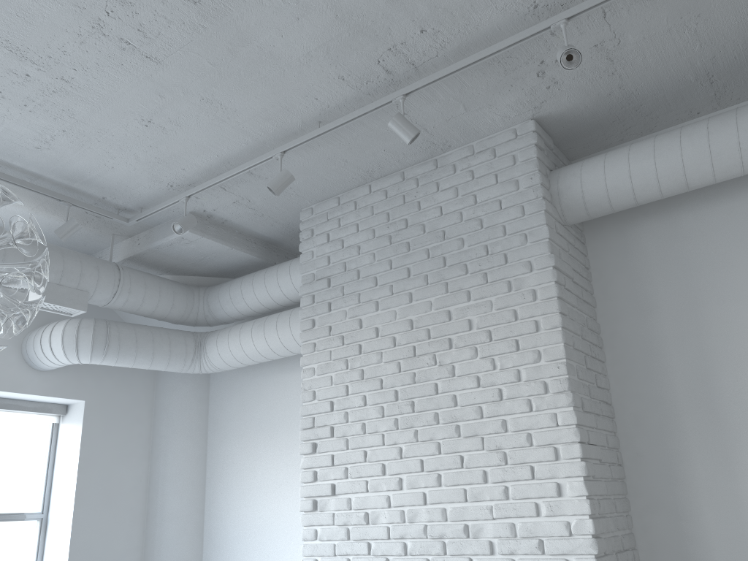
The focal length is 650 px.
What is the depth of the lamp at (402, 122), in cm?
304.0
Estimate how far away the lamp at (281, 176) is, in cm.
346.9
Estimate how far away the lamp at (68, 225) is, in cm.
389.9
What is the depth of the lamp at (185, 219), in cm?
390.2
